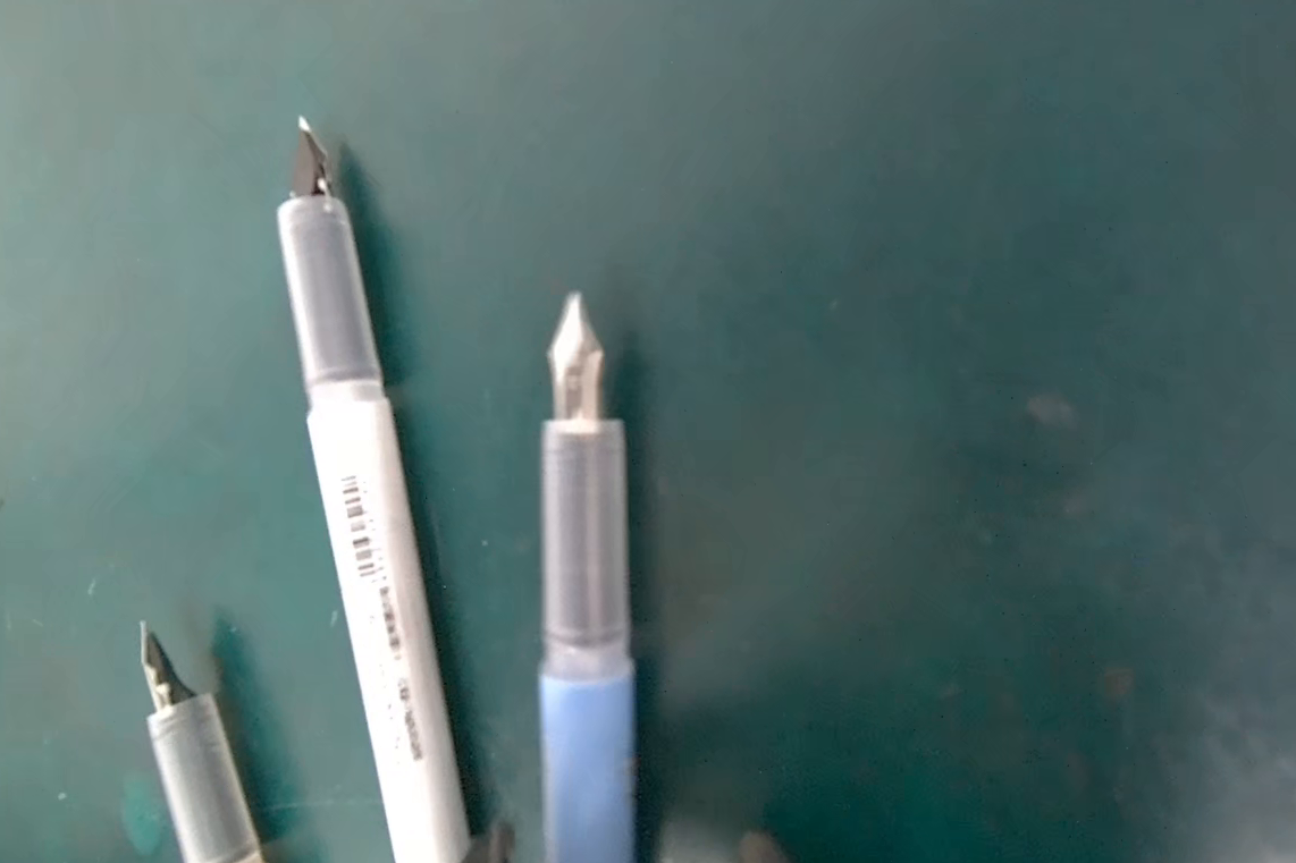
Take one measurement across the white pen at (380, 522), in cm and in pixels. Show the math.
Physical span ≈ 1.2 cm
Edges: (328, 533), (411, 517)
Span in pixels = √((411 - 328)² + (533 - 517)²) = 85 px
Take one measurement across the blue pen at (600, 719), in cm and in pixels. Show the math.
Physical span ≈ 1.3 cm
Edges: (540, 720), (635, 719)
Span in pixels = √((635 - 540)² + (720 - 719)²) = 95 px
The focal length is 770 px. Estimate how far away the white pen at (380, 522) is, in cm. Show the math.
Depth = focal length · physical span / span in pixels = 770 · 1.2 / 85 = 10.9 cm
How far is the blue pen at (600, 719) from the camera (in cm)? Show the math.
Depth = focal length · physical span / span in pixels = 770 · 1.3 / 95 = 10.5 cm
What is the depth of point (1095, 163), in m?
0.081
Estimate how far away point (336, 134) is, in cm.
12.7
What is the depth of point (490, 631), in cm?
11.5
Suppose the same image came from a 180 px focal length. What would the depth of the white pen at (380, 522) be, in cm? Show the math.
Depth = focal length · physical span / span in pixels = 180 · 1.2 / 85 = 2.5 cm
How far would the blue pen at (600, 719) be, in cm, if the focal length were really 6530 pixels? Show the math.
Depth = focal length · physical span / span in pixels = 6530 · 1.3 / 95 = 89.4 cm
